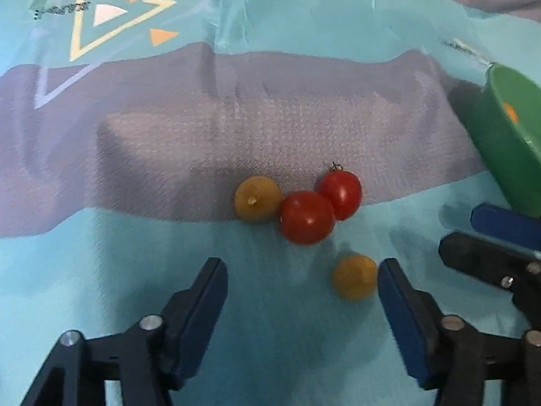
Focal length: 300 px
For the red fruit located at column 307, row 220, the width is 0.03 metres.
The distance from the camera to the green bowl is 0.17 metres.
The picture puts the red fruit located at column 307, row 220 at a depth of 0.16 metres.
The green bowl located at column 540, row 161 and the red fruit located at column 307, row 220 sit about 0.17 metres from each other.
